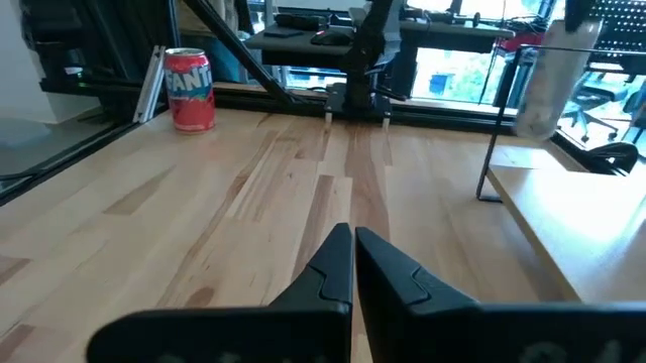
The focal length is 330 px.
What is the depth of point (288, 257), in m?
0.30
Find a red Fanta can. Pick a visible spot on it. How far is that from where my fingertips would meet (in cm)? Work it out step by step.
Where the fingertips would meet: at (360, 238), depth ≈ 10.9 cm
Red Fanta can: at (187, 67), depth ≈ 46.9 cm
Forward = object depth - fingertip depth = 46.9 - 10.9 = 36.0 cm
Right of the fingertips ≈ -21.5 cm
Down from the fingertips ≈ -18.5 cm
Total distance = sqrt(forward^2 + right^2 + down^2) = sqrt(36.0^2 + (-21.5)^2 + (-18.5)^2) = 45.8 cm
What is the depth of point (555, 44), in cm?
42.0
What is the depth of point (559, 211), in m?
0.32
